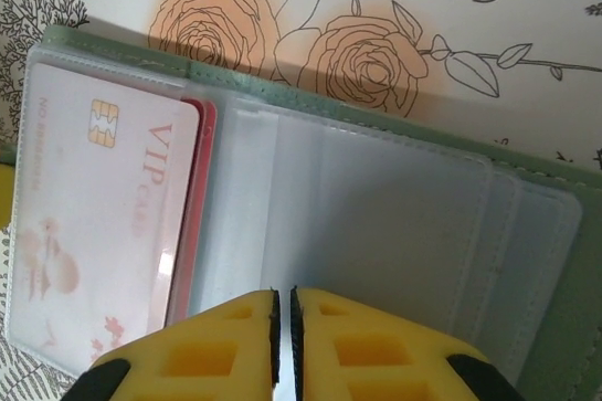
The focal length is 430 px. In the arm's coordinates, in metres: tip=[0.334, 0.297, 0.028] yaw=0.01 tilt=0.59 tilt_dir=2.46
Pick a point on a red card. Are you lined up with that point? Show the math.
Red card: pixel (206, 156)
Spot straight below the gripper: (311, 285)
Offset right in the picture ≈ -0.022 m
Offset up in the picture ≈ 0.032 m
Picture right, in the arm's axes = (cos(yaw), sin(yaw)) = (cos(0.01), sin(0.01)) = (1.000, 0.010)
Picture up, in the arm's axes = (-sin(yaw), cos(yaw)) = (-0.010, 1.000)
Move = offset right · picture right + offset up · picture up = -0.022 · (1.000, 0.010) + 0.032 · (-0.010, 1.000) = (-0.022, 0.032) m
Goal = tip + move = (0.334, 0.297) + (-0.022, 0.032) = (0.312, 0.329) m
Length of the move = √((-0.022)² + 0.032²) = 0.039 m
Lined up (within 0.02 m)? 0.039 ≥ 0.02, so no
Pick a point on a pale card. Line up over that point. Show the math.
Pale card: pixel (106, 211)
Spot straight below the gripper: (311, 285)
Offset right in the picture ≈ -0.051 m
Offset up in the picture ≈ 0.018 m
Picture right, in the arm's axes = (cos(yaw), sin(yaw)) = (cos(0.01), sin(0.01)) = (1.000, 0.010)
Picture up, in the arm's axes = (-sin(yaw), cos(yaw)) = (-0.010, 1.000)
Move = offset right · picture right + offset up · picture up = -0.051 · (1.000, 0.010) + 0.018 · (-0.010, 1.000) = (-0.051, 0.017) m
Goal = tip + move = (0.334, 0.297) + (-0.051, 0.017) = (0.283, 0.314) m
Length of the move = √((-0.051)² + 0.017²) = 0.054 m
Already lined up (within 0.02 m)? 0.054 ≥ 0.02, so no
